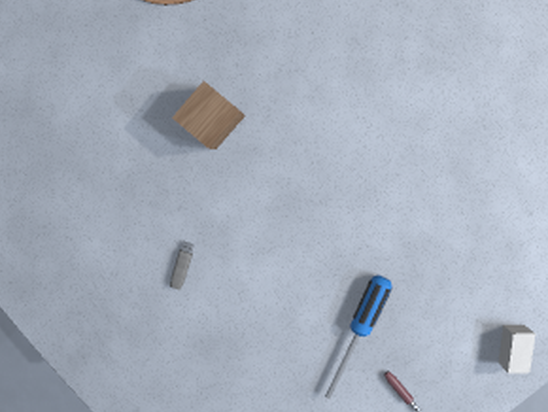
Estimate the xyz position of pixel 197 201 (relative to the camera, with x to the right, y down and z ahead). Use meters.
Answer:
(-0.056, -0.004, 0.374)

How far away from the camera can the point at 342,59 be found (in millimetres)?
360

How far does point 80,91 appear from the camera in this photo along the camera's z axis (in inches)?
14.62

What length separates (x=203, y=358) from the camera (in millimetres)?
385

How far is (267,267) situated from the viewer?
376mm

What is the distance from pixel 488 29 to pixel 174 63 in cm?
23.3

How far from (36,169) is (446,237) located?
319mm

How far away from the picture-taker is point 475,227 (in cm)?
36.5

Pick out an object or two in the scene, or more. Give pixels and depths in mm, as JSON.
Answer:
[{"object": "screwdriver", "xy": [365, 318], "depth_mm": 358}, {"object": "block", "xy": [208, 116], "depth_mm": 336}, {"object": "plug", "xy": [182, 265], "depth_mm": 372}]

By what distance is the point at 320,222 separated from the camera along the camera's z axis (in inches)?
14.61

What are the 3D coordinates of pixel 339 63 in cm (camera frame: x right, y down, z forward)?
(4.6, -10.4, 36.1)

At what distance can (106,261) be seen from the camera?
382 mm

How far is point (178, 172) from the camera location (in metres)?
0.373
